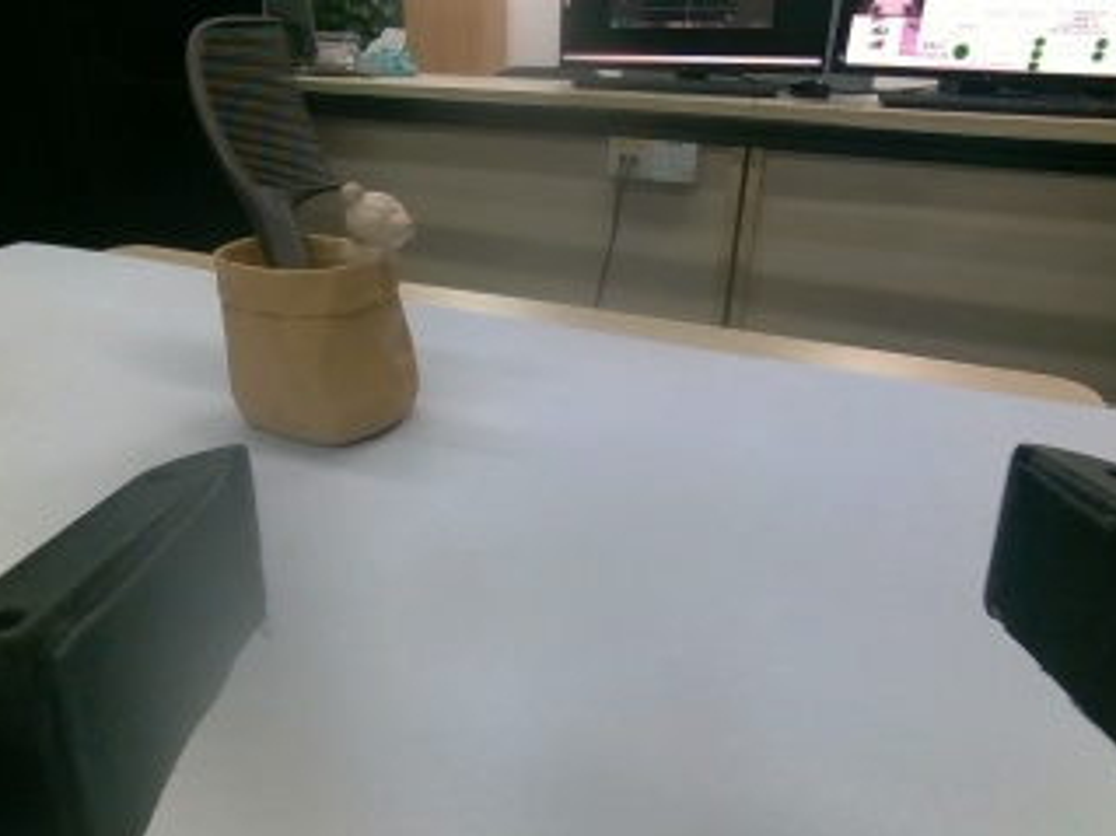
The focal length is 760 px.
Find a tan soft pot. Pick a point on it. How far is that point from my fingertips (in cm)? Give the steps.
Where the fingertips would meet: at (615, 462), depth ≈ 11.2 cm
Tan soft pot: at (323, 358), depth ≈ 31.3 cm
Ahead = object depth − fingertip depth = 31.3 − 11.2 = 20.1 cm
Right of the fingertips ≈ -10.4 cm
Down from the fingertips ≈ -3.1 cm
Distance = √(ahead² + right² + down²) = √(20.1² + (-10.4)² + (-3.1)²) = 22.8 cm
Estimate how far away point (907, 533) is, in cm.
27.9
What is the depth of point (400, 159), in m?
1.665
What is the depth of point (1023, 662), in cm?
22.2
